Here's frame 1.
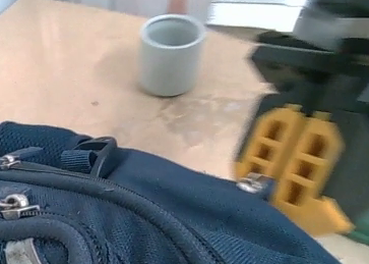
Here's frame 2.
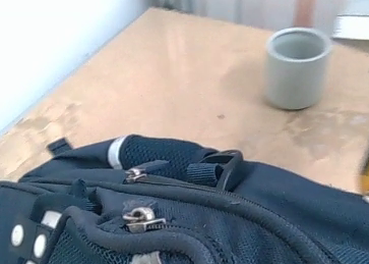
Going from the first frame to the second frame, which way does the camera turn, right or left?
left
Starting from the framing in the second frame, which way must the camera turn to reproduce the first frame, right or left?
right
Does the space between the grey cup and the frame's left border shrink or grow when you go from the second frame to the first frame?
shrink
